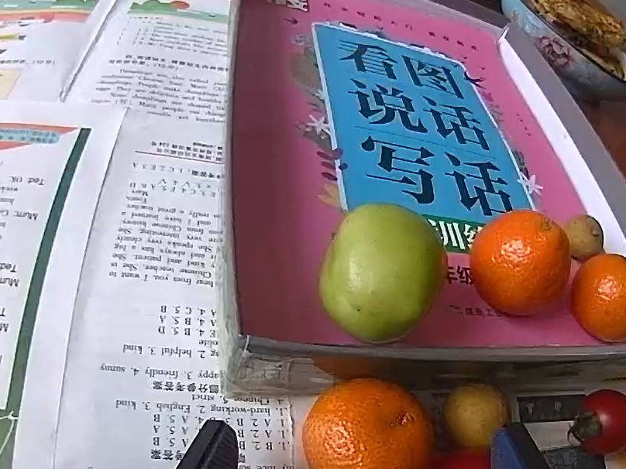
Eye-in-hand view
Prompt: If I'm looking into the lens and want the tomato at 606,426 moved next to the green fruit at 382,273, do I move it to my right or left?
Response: right

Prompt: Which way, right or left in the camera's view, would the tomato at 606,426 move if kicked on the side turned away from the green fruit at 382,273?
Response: left

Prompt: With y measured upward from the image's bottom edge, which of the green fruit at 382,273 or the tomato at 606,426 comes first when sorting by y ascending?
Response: the tomato

